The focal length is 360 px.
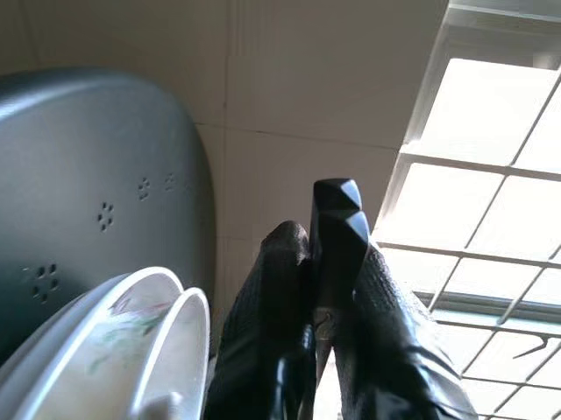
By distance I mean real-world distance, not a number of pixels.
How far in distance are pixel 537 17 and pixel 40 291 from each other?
22.75 inches

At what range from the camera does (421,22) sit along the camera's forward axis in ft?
1.294

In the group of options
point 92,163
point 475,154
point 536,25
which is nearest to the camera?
point 92,163

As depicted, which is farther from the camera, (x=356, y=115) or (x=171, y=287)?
(x=356, y=115)

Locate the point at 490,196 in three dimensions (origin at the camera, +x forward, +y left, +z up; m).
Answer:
(0.641, -0.380, 0.019)

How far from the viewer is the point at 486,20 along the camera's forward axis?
444 mm

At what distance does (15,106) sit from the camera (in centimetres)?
14.2

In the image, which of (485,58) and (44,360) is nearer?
(44,360)

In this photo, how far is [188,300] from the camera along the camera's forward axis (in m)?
0.197

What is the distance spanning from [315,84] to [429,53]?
0.137 meters

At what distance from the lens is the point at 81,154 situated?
186mm

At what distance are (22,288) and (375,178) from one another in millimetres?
448

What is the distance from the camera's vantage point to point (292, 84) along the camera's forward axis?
0.442 metres

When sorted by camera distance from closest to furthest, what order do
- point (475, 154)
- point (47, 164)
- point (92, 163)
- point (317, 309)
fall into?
1. point (317, 309)
2. point (47, 164)
3. point (92, 163)
4. point (475, 154)

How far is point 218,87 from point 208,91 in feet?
0.050

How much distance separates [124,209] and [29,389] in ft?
0.445

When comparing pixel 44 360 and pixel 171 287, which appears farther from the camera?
pixel 171 287

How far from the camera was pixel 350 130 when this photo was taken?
0.476m

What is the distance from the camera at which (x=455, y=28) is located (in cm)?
45.7

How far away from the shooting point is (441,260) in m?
0.768

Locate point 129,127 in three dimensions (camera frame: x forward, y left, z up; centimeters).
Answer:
(23.0, 9.8, 5.2)

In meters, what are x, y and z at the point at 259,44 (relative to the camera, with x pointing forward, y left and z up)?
(0.415, 0.025, 0.191)

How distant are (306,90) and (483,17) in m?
0.238
